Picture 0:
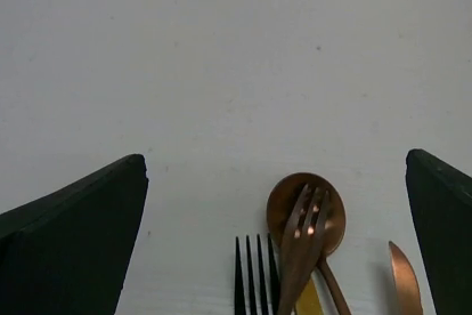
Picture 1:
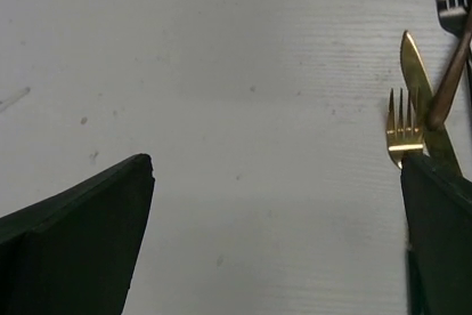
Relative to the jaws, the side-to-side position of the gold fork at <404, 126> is 0.082 m to the right.
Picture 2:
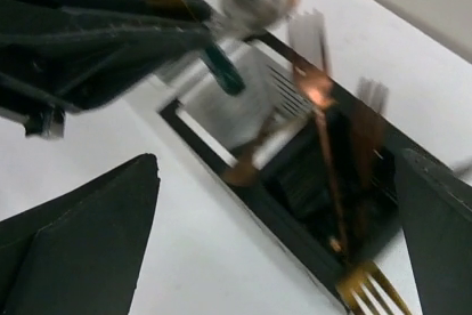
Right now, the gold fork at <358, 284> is 0.117 m from the gripper tips.
